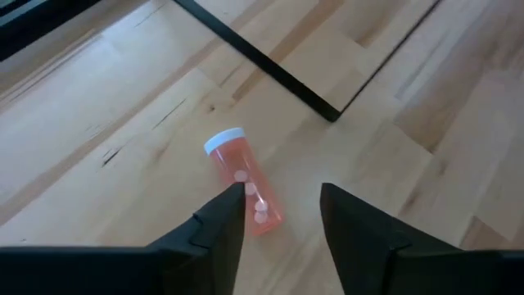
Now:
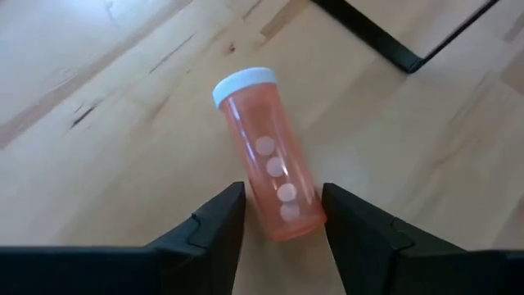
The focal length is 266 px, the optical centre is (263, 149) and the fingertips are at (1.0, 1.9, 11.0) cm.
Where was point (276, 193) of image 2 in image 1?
[252, 205]
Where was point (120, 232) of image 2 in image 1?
[137, 237]
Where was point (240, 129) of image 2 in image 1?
[224, 167]
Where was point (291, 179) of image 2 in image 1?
[261, 196]
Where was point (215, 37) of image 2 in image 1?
[201, 100]
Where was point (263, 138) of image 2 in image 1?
[239, 171]
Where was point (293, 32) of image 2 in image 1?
[254, 96]
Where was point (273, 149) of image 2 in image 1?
[247, 178]
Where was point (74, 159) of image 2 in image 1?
[105, 188]
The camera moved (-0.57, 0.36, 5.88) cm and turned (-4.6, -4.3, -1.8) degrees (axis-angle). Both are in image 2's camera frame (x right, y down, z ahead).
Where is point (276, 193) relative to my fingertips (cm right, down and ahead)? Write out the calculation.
In image 1: (252, 205)
Lens distortion: small
Without the rotation = (252, 205) rotated by (4.6, 4.3, 1.8) degrees = (271, 183)
Parallax in y = 183 - 193 = -10 px
Pixels from centre = 183 - 149 = 34 px
Depth = (focal length × move down - pixels from centre × move ahead) / parallax = (266 × 0.36 - 34 × 5.88) / (-10) = (95.76 - 199.92) / (-10) = -104.16 / (-10) = 10.4 cm
Right of the camera = (x - centre x) × depth / focal length = (276 - 263) × 10.4 / 266 = 0.5 cm
Down from the camera = (y - centre y) × depth / focal length = (193 - 149) × 10.4 / 266 = 1.7 cm
From the fingertips = (right, down, depth) - fingertips = (0.5, 1.7, 10.4) - (1.0, 1.9, 11.0) = (-0.5, -0.2, -0.6) cm
Between the fingers? yes
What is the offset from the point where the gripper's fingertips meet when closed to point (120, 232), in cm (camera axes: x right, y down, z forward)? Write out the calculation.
In image 1: (137, 237)
Lens distortion: small
Without the rotation = (137, 237) rotated by (4.6, 4.3, 1.8) degrees = (161, 208)
Parallax in x = 161 - 120 = 41 px
Pixels from centre = 161 - 263 = -102 px
Depth = (focal length × move right - pixels from centre × move ahead) / parallax = (266 × (-0.57) - (-102) × 5.88) / 41 = (-151.62 - (-599.76)) / 41 = 448.14 / 41 = 10.9 cm
Right of the camera = (x - centre x) × depth / focal length = (120 - 263) × 10.9 / 266 = -5.9 cm
Down from the camera = (y - centre y) × depth / focal length = (232 - 149) × 10.9 / 266 = 3.4 cm
From the fingertips = (right, down, depth) - fingertips = (-5.9, 3.4, 10.9) - (1.0, 1.9, 11.0) = (-6.9, 1.5, -0.1) cm
Between the fingers? no
